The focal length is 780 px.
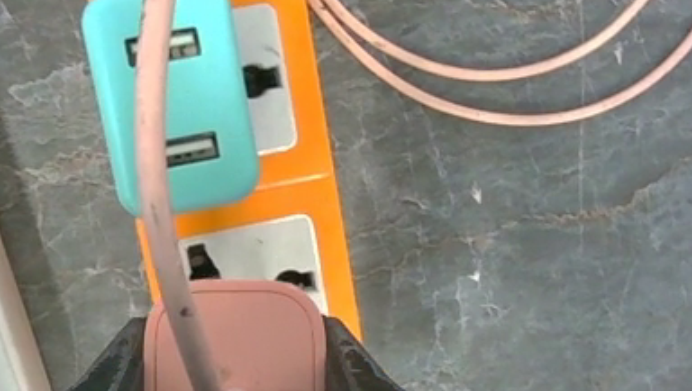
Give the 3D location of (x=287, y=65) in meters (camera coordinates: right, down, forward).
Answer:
(-0.014, -0.030, 0.181)

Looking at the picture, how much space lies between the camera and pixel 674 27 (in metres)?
0.242

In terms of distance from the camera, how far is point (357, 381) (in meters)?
0.110

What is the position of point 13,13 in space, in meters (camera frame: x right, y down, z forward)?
(-0.085, -0.047, 0.192)

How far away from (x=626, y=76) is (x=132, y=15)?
16.0 cm

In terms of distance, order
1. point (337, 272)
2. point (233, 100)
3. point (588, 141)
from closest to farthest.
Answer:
point (233, 100) → point (337, 272) → point (588, 141)

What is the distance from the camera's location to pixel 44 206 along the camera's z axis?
0.199 meters

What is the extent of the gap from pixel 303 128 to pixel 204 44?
54 mm

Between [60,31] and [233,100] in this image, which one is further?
[60,31]

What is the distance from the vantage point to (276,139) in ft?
0.597

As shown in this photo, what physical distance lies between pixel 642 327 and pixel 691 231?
0.033 metres

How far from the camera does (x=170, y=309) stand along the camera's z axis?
10.8 centimetres

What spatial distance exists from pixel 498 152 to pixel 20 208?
13.4 cm

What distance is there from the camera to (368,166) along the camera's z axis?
0.222 meters

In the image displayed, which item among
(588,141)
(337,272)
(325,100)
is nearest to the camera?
(337,272)

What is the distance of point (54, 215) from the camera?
20.0cm

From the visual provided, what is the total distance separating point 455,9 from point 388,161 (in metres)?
0.045

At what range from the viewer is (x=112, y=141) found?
0.434 feet

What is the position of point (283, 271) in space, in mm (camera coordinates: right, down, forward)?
(-15, 18, 188)

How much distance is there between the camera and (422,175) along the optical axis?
0.227m

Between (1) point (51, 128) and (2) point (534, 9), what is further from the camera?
(2) point (534, 9)

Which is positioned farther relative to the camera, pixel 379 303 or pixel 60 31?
pixel 379 303

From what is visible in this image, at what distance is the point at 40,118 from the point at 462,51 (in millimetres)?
117
